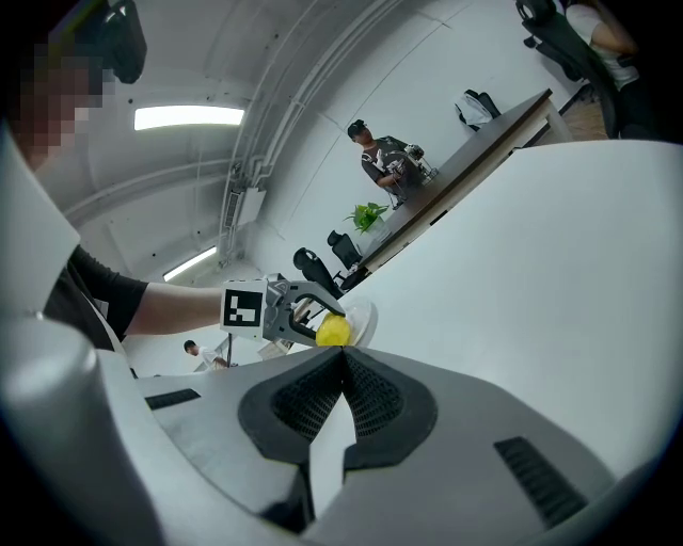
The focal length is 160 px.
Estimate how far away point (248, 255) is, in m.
4.714
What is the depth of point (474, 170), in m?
0.445
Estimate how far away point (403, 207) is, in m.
0.995
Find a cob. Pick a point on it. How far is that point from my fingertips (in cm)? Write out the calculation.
Where the fingertips would meet: pixel (332, 343), depth ≈ 10.7 cm
Cob: pixel (332, 331), depth ≈ 22.8 cm
Forward = object depth − fingertip depth = 22.8 − 10.7 = 12.1 cm
Right of the fingertips ≈ -0.8 cm
Down from the fingertips ≈ 4.1 cm
Straight-line distance = √(forward² + right² + down²) = √(12.1² + (-0.8)² + 4.1²) = 12.8 cm
